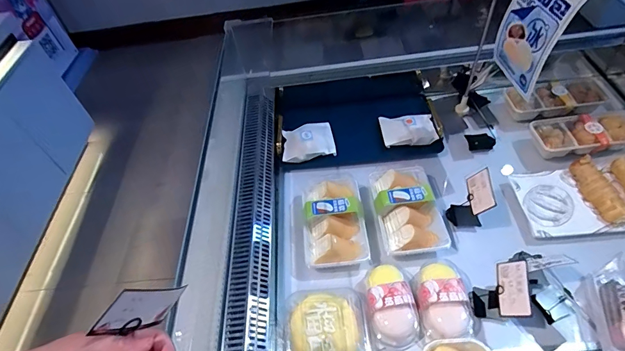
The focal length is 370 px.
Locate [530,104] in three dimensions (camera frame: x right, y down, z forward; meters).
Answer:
(0.522, -0.169, 0.896)

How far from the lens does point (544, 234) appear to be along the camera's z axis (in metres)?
0.718

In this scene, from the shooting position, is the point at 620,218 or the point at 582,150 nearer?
the point at 620,218

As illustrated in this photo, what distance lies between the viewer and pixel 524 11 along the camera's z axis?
2.130 ft

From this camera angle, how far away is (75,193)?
1.746 metres

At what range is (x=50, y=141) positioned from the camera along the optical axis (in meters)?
1.684

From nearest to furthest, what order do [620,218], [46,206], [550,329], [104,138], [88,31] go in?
[550,329], [620,218], [46,206], [104,138], [88,31]

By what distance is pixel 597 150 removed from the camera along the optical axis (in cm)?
80.9

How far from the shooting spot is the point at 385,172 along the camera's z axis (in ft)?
2.745

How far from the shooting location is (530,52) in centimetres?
64.0

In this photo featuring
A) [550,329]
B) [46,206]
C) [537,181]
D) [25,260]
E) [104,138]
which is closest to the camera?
[550,329]

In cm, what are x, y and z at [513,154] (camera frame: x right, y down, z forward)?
(46.0, -4.8, 85.7)

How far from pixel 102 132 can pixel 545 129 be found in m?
2.020

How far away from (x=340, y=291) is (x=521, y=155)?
530 millimetres

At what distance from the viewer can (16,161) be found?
1.477 m

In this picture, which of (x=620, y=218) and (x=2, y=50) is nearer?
(x=620, y=218)

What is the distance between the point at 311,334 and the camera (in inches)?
24.52

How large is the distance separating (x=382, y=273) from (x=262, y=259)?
22.2 centimetres

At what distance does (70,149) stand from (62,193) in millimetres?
247

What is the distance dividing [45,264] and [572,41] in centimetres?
193.7

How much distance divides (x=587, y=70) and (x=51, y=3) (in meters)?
2.583

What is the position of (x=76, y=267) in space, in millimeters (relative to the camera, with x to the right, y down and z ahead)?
(-968, 377, 1535)
